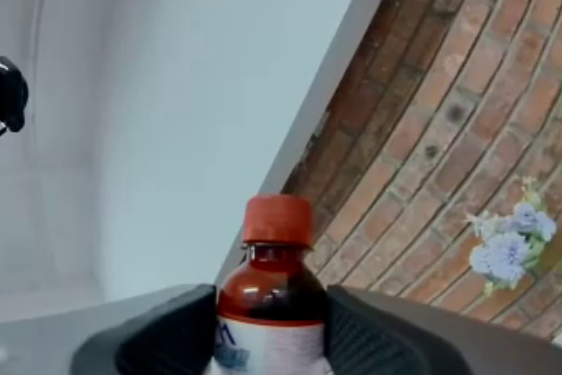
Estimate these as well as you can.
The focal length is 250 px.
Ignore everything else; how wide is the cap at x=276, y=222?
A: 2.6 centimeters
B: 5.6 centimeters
A
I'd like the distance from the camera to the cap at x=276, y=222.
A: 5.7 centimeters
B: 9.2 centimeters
B
